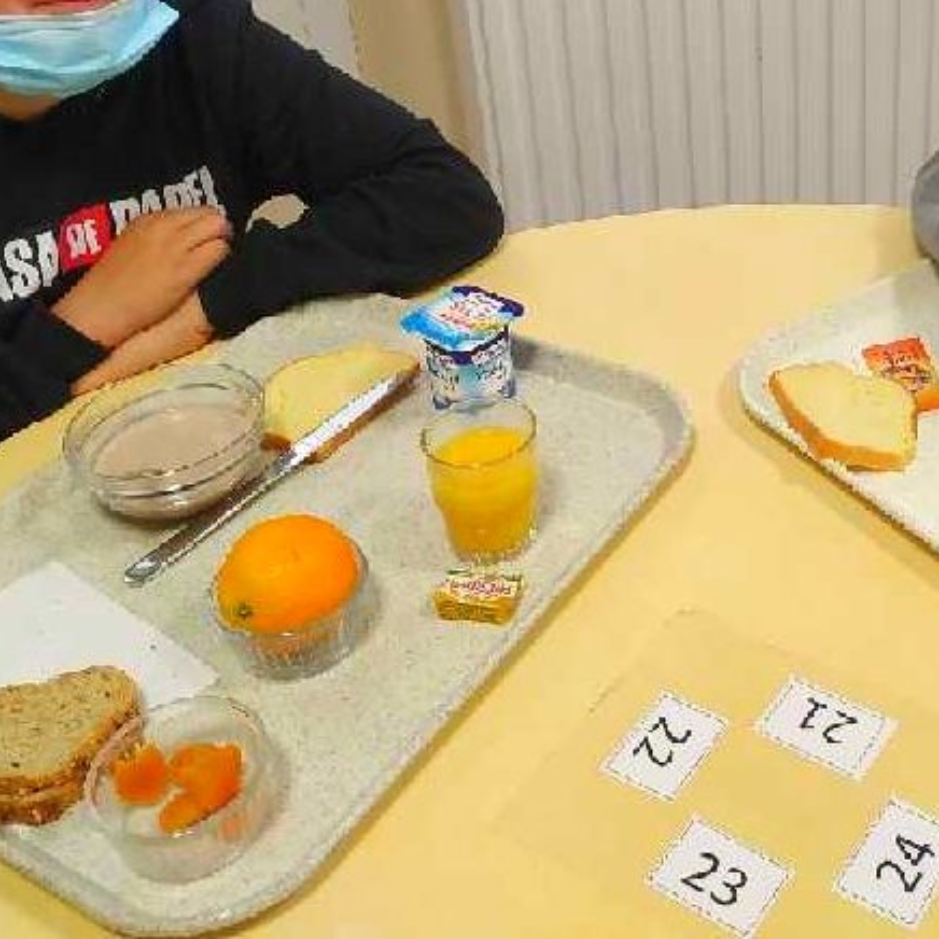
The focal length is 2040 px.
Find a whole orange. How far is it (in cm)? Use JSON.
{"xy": [285, 573], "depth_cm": 105.5}
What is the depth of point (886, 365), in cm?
123.2
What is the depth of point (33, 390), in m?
1.261
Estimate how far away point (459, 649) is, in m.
1.071
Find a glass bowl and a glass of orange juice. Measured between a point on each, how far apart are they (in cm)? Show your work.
Glass bowl: pixel (169, 442), depth ≈ 119.0 cm
Glass of orange juice: pixel (485, 477), depth ≈ 109.5 cm
Difference across the image ≈ 19.7 cm
Depth difference = 119.0 − 109.5 = 9.5 cm
Straight-line distance = √(difference across the image² + depth difference²) = √(19.7² + 9.5²) = 21.9 cm
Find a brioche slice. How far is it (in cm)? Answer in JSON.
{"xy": [324, 388], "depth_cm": 123.3}
